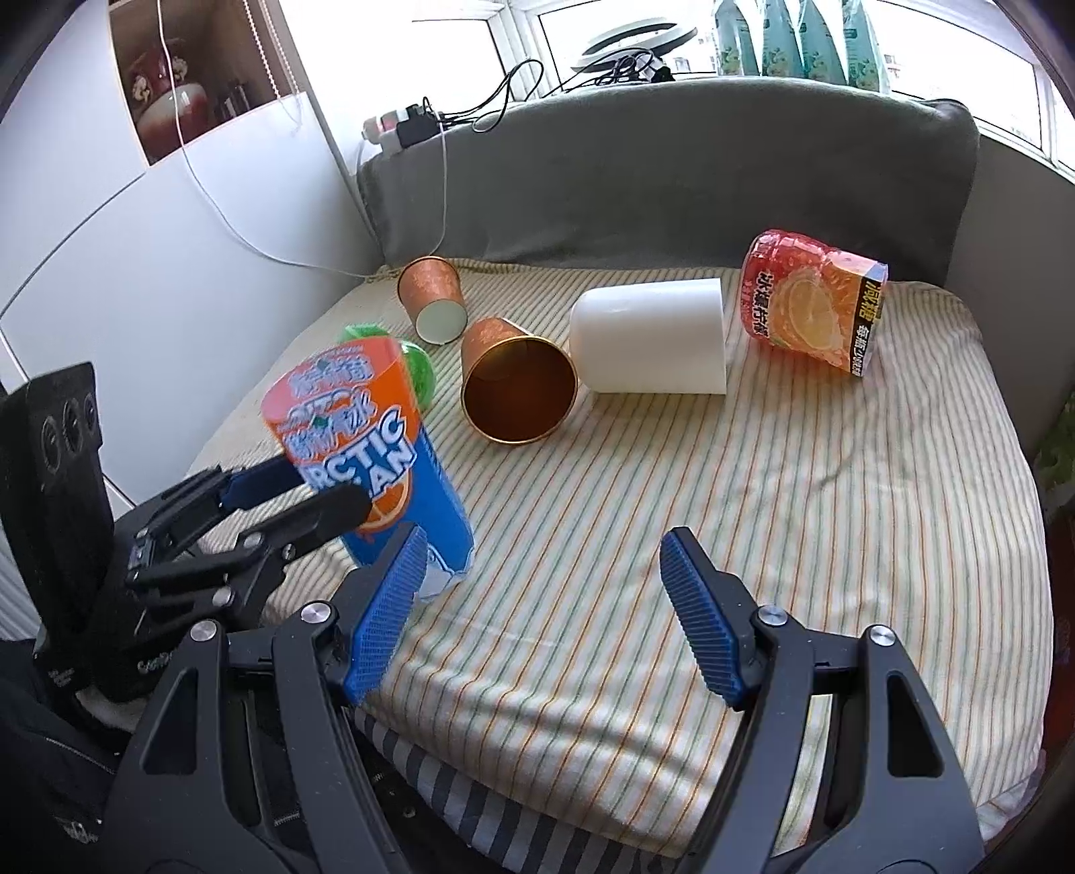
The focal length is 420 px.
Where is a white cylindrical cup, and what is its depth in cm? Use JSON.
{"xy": [647, 338], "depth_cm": 22.2}
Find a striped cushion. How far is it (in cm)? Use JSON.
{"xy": [882, 496], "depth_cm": 15.9}
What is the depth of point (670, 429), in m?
0.24
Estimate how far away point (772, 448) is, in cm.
20.6
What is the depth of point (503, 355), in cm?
27.5
